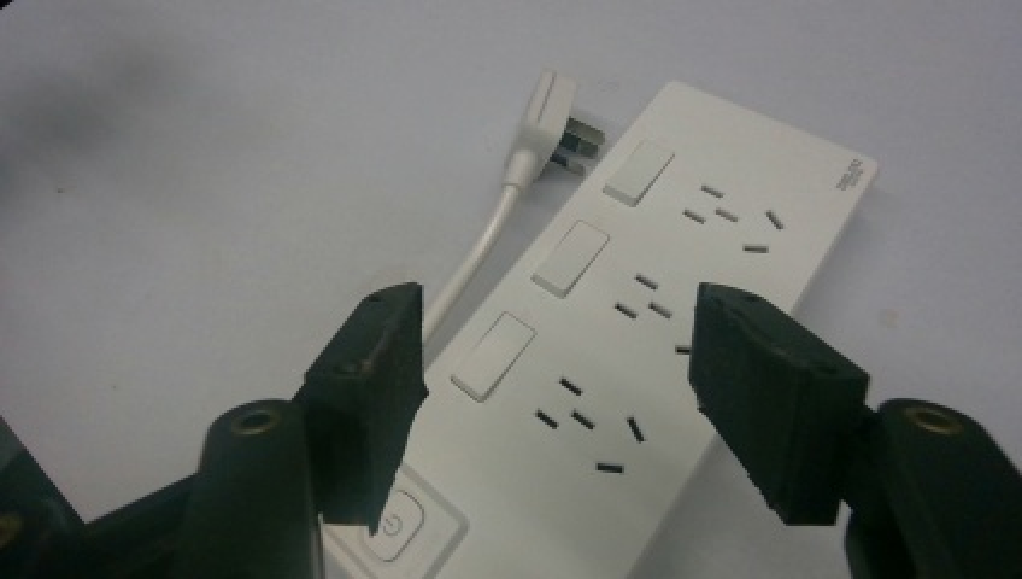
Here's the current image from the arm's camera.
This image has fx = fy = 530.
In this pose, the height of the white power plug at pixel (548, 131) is 4 centimetres.
